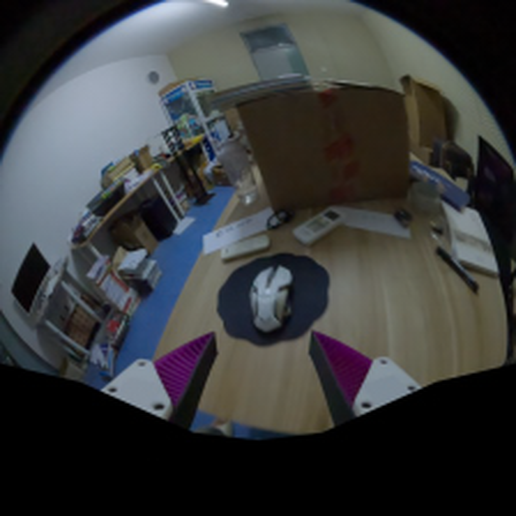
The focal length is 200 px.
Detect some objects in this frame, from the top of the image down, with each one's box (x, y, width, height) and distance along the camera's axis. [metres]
large cardboard box: [237, 83, 173, 127]; 0.376 m
clear glass cup: [217, 138, 41, 67]; 0.534 m
large cardboard box: [131, 145, 23, 28]; 1.913 m
large cardboard box: [101, 157, 33, 32]; 1.749 m
white remote control: [293, 207, 50, 37]; 0.442 m
white paper sheet: [203, 207, 69, 46]; 0.550 m
white paper sheet: [336, 207, 74, 33]; 0.415 m
large cardboard box: [111, 212, 48, 41]; 1.743 m
white remote control: [221, 235, 49, 25]; 0.473 m
black mouse pad: [217, 253, 112, 93]; 0.344 m
white computer mouse: [251, 265, 42, 67]; 0.321 m

